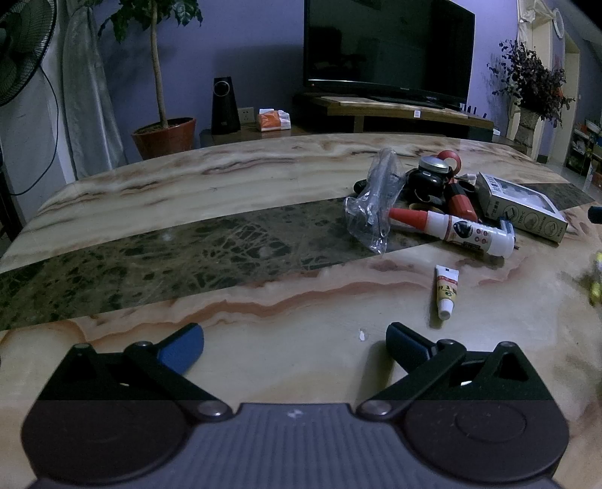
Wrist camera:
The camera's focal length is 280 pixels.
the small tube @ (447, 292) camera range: 17.0 centimeters
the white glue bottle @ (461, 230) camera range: 21.7 centimeters
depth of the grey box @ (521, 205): 24.2 centimeters
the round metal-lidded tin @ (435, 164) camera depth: 29.3 centimeters
